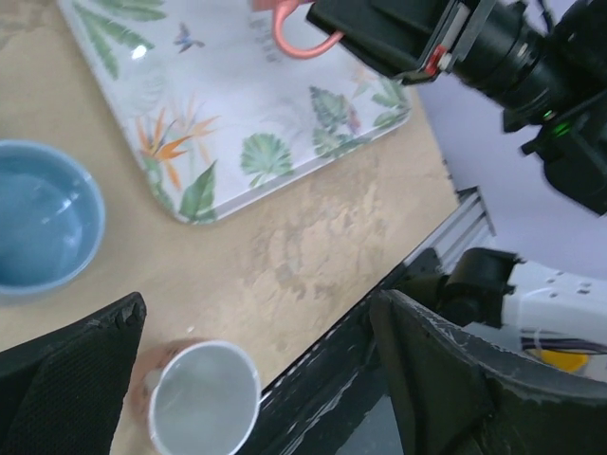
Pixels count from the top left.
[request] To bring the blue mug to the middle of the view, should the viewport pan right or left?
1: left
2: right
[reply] 1
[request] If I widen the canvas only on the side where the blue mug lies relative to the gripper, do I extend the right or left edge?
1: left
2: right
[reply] 1
